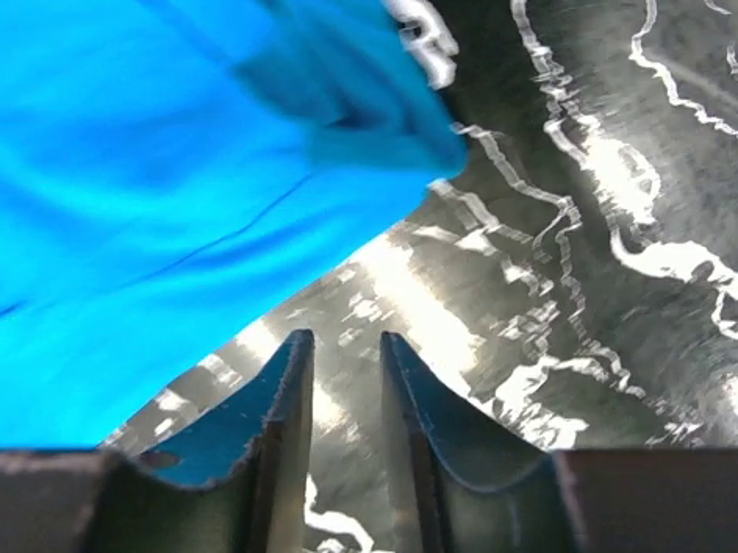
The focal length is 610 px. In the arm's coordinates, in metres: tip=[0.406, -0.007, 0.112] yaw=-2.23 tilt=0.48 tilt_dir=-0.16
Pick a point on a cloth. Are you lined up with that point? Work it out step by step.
Cloth: at (138, 103)
Spot straight below the gripper: (406, 214)
Gap right in the image ≈ -0.104 m
Gap up in the image ≈ 0.037 m
Image right, in the arm's axes = (cos(yaw), sin(yaw)) = (cos(-2.23), sin(-2.23)) = (-0.612, -0.790)
Image up, in the arm's axes = (-sin(yaw), cos(yaw)) = (0.790, -0.612)
Move = gap right × image right + gap up × image up = -0.104 × (-0.612, -0.790) + 0.037 × (0.790, -0.612) = (0.093, 0.060) m
Target = tip + move = (0.406, -0.007) + (0.093, 0.060) = (0.499, 0.053) m
Distance to move = √(0.093² + 0.060²) = 0.111 m
Lined up (within 0.02 m)? 0.111 ≥ 0.02, so no
